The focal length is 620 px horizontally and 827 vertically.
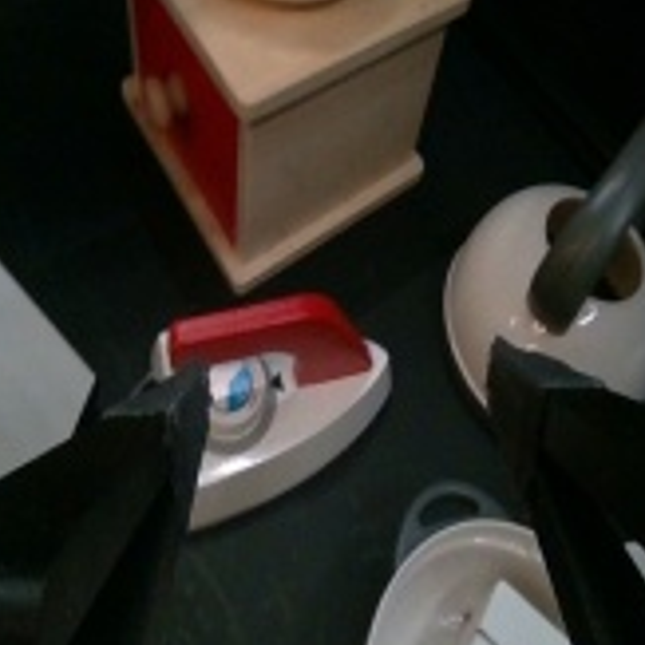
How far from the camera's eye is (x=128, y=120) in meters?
0.421

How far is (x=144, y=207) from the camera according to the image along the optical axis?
388 mm

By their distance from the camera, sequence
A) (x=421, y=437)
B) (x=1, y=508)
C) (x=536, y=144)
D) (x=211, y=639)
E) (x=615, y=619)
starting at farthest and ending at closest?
1. (x=536, y=144)
2. (x=421, y=437)
3. (x=211, y=639)
4. (x=615, y=619)
5. (x=1, y=508)

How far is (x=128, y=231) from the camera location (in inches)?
14.82

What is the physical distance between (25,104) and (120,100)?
0.062 meters

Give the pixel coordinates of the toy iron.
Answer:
[271, 389]

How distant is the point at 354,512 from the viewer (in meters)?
0.314

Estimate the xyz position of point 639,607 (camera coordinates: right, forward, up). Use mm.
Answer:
(55, 109, -37)

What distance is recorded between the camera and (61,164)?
394mm

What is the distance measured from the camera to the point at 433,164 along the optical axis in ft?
1.461

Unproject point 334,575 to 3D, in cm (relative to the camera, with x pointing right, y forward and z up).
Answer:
(0.6, 29.8, -9.0)

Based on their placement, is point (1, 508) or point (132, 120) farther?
point (132, 120)

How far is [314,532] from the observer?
0.306 m

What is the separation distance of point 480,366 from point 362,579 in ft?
0.363

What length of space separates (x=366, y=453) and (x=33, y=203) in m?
0.230

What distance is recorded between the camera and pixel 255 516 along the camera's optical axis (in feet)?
1.002

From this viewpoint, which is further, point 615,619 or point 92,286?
point 92,286

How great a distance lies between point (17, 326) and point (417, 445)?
0.203 meters
